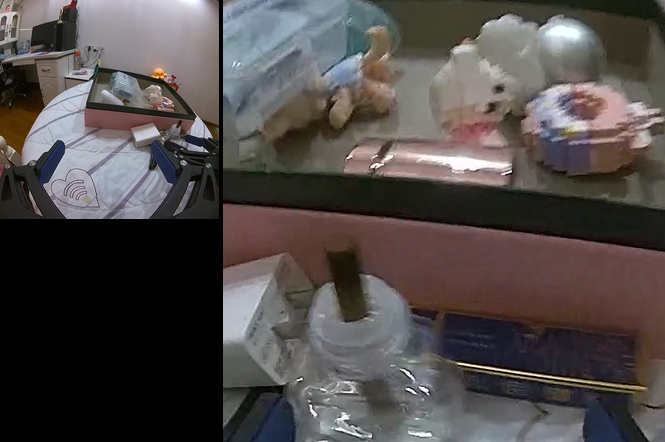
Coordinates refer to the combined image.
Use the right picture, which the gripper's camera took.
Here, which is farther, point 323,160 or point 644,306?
point 323,160

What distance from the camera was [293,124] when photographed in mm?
234

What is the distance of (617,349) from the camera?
0.431ft

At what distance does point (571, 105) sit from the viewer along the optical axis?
20.5 centimetres

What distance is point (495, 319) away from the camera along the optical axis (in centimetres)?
14.2

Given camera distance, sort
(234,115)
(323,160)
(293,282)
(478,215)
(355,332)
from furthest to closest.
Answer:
(323,160)
(234,115)
(293,282)
(478,215)
(355,332)

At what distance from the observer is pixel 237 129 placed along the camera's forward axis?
17.7cm

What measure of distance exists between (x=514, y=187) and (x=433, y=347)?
0.054 metres

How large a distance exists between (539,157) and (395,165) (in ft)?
0.284

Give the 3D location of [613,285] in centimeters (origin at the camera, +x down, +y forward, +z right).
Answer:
(1.7, 12.4, 4.6)

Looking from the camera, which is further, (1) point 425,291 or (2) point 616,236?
(1) point 425,291

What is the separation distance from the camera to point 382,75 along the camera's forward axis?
0.251 meters

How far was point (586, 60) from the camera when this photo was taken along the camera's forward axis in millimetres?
230

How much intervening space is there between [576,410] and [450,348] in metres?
0.042

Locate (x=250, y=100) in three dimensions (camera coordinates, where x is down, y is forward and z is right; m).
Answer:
(-0.051, 0.179, -0.078)

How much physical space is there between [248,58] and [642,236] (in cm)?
16.4

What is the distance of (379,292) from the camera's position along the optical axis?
104 millimetres
